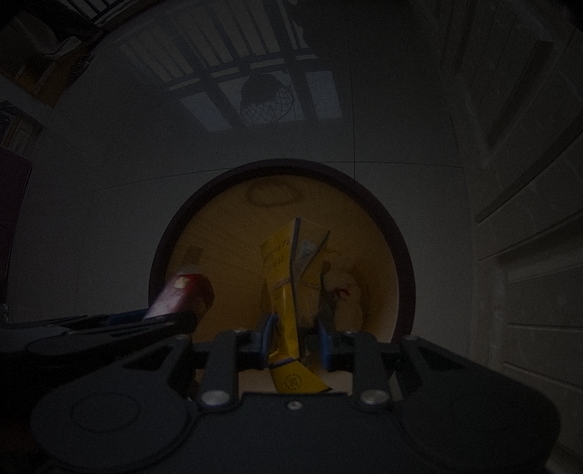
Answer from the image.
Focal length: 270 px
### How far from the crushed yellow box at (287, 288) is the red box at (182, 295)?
~0.109 m

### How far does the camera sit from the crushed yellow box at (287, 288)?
~0.125 m

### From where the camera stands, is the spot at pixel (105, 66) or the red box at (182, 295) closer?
the red box at (182, 295)

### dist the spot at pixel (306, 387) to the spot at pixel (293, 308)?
~0.037 m

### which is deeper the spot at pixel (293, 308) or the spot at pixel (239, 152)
the spot at pixel (239, 152)

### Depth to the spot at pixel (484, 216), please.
~0.326 m

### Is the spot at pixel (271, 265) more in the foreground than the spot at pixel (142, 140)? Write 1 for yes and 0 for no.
1

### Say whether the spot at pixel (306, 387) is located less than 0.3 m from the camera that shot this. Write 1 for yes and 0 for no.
1

